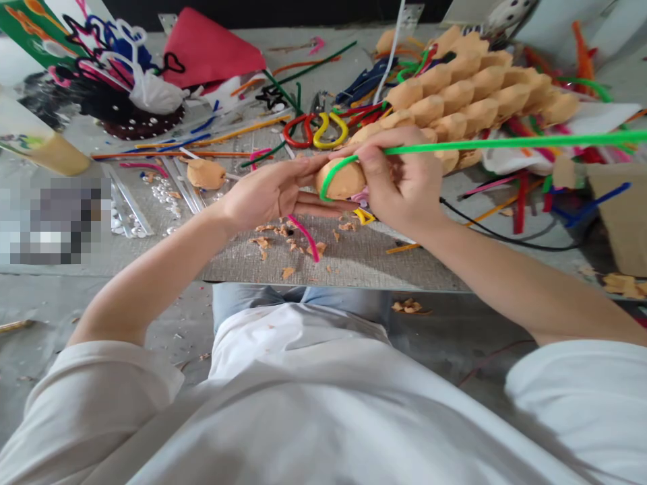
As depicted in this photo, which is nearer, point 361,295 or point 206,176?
point 206,176

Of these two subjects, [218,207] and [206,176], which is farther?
[206,176]

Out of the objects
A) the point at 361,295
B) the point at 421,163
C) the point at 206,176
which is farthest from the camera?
the point at 361,295

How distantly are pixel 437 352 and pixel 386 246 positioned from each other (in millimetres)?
1191

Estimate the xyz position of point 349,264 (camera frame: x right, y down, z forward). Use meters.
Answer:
(0.031, 0.038, 0.288)

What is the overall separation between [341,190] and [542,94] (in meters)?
0.390

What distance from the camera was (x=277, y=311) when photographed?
443 mm

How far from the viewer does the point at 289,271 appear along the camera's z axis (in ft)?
0.880

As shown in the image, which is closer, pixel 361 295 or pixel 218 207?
pixel 218 207

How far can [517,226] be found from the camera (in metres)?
0.346

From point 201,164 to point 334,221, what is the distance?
20.4 centimetres

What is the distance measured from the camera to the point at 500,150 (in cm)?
38.8

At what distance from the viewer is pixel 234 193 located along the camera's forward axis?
0.190 meters

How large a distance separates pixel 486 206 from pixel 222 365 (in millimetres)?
574

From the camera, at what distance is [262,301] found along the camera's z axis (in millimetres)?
527

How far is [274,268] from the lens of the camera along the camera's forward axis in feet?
0.891

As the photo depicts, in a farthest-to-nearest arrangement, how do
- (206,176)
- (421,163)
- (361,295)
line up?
1. (361,295)
2. (206,176)
3. (421,163)

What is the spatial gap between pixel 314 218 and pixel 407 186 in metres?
0.142

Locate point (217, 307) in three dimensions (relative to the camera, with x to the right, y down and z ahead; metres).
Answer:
(-0.291, 0.237, 0.538)

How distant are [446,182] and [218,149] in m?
0.380

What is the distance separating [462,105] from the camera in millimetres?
366

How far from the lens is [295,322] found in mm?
388

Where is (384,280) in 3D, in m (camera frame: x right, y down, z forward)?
(0.073, 0.064, 0.285)
